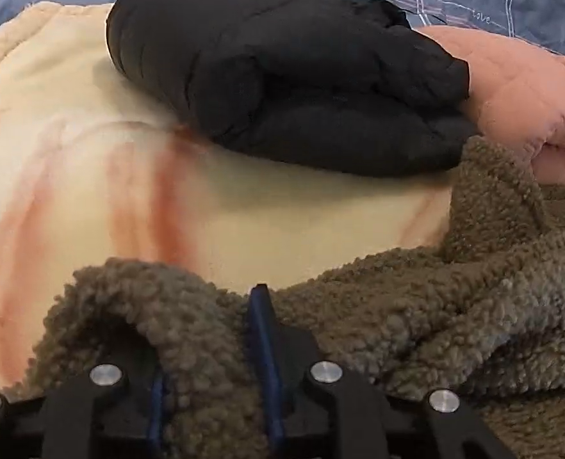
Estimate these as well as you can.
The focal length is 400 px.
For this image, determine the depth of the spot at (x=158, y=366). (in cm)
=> Looks like 8.5 cm.
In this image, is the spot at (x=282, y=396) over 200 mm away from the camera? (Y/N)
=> N
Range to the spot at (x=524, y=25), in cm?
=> About 82.2 cm.
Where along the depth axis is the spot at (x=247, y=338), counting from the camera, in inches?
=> 4.0 in.
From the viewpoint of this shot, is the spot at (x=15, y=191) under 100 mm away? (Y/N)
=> N
